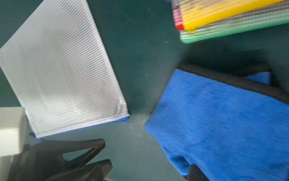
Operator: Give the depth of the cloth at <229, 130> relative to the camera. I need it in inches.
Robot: 6.4 inches.
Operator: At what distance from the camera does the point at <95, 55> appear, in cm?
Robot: 25.3 centimetres.
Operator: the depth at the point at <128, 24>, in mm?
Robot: 216 millimetres.
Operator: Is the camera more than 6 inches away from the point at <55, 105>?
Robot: Yes.
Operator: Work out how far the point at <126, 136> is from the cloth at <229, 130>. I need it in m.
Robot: 0.177 metres.
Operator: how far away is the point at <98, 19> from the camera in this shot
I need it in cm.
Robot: 23.3 centimetres.
